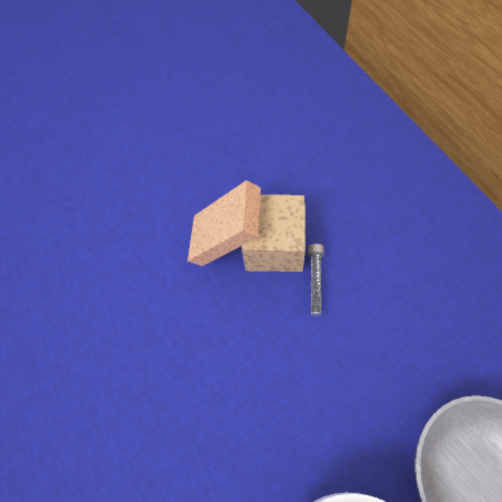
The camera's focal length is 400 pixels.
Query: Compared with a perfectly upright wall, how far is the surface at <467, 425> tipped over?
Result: 54°
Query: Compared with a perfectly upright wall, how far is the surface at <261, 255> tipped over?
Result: 1°
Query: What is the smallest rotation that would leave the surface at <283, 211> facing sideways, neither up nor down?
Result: 90°
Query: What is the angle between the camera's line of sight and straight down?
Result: 27°
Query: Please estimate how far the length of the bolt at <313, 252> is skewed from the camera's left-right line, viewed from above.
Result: 86°
